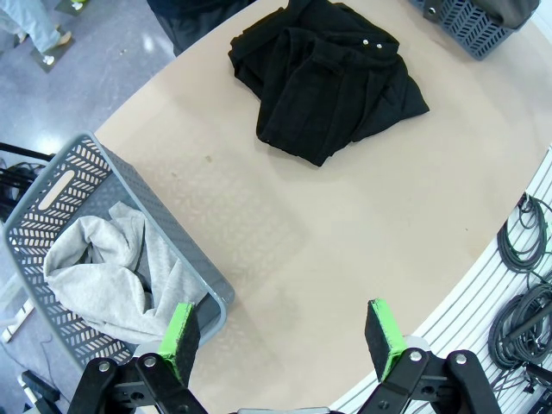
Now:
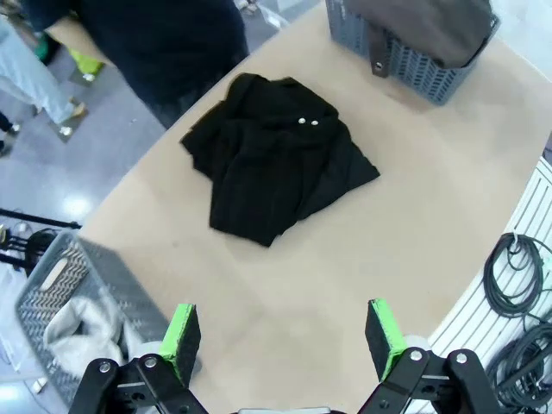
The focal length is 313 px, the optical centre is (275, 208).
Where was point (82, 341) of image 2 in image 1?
[91, 271]
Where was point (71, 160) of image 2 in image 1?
[52, 90]
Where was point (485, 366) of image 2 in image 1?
[493, 317]
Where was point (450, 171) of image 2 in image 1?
[487, 120]
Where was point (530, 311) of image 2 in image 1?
[534, 270]
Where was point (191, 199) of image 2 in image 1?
[229, 111]
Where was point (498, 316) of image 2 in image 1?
[507, 270]
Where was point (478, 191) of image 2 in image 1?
[509, 143]
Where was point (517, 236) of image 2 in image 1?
[529, 197]
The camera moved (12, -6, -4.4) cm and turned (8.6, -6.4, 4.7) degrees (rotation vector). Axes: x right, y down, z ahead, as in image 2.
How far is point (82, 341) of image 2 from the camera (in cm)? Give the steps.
Same point in image 1: (91, 271)
Lens distortion: too large to triangulate
Depth by eye ≈ 40.7 cm
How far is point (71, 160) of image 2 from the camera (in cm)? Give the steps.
Same point in image 1: (52, 90)
Lens distortion: too large to triangulate
Depth by eye ≈ 175.1 cm
